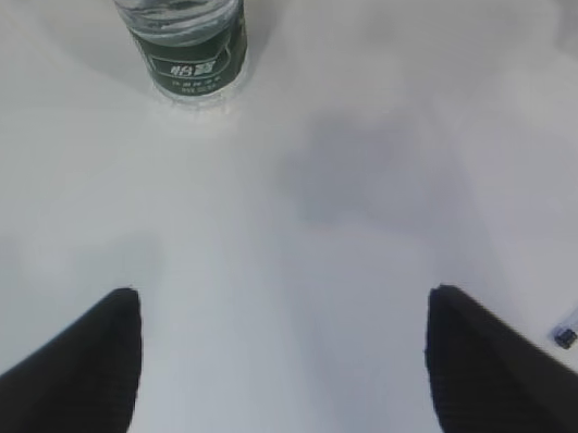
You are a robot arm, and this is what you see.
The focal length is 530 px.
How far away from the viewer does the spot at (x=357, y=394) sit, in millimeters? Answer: 293 millimeters or so.
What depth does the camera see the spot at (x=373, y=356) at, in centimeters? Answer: The camera is 29.8 centimeters from the spot at (x=373, y=356).
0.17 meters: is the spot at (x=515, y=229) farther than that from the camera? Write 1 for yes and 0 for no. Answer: 1
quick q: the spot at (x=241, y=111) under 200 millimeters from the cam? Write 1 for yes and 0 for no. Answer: 0
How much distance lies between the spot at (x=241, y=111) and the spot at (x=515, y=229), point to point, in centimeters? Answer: I'd say 17.7 centimeters.
